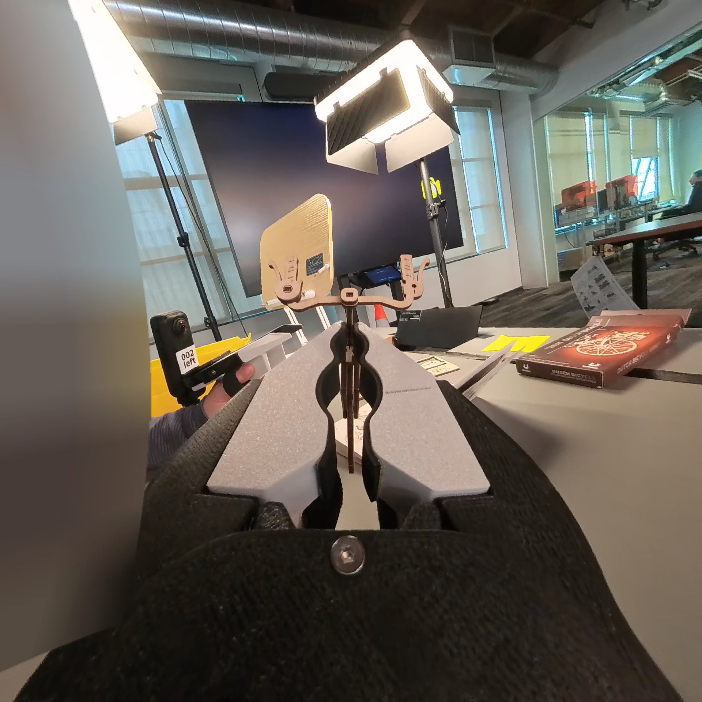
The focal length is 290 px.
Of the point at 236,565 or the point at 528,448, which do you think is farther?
the point at 528,448

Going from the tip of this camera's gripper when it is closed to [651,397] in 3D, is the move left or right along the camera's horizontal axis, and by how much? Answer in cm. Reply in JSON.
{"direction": "right", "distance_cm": 27.0}

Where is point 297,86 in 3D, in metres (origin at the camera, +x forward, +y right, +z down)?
(1.529, -0.276, -1.373)

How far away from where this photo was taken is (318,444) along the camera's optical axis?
2.93 inches

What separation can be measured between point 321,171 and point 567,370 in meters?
1.83

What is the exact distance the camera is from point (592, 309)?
2010mm

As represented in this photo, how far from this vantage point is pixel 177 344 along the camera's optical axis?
1.237ft

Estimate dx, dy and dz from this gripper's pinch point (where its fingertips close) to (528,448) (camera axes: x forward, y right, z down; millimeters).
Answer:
(87, 145, 93)

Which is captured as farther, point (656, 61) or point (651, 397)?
point (656, 61)

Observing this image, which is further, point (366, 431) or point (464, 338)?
point (464, 338)

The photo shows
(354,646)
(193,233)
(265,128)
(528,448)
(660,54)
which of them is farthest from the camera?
(660,54)

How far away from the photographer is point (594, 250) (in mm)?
1906

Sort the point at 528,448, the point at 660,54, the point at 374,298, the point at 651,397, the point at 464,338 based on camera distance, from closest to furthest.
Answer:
the point at 374,298
the point at 528,448
the point at 651,397
the point at 464,338
the point at 660,54

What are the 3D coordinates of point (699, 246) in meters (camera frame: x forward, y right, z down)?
(4.503, 5.330, -1.596)

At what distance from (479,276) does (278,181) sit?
3823 millimetres

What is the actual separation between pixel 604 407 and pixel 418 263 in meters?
3.91

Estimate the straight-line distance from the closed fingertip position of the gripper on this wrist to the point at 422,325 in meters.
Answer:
0.60

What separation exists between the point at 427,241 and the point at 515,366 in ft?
6.42

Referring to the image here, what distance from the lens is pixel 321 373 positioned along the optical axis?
0.10 meters

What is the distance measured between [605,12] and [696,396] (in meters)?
5.62

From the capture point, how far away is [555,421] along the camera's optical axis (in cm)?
26.6

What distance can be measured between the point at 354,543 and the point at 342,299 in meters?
0.10

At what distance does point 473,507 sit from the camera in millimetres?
61

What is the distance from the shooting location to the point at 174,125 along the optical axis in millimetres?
2637

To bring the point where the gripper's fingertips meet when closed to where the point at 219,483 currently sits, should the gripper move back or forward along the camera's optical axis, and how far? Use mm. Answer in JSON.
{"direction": "back", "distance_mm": 87}

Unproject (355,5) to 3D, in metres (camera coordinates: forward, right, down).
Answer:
(2.890, 0.048, -3.392)

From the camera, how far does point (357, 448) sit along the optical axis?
11.25 inches
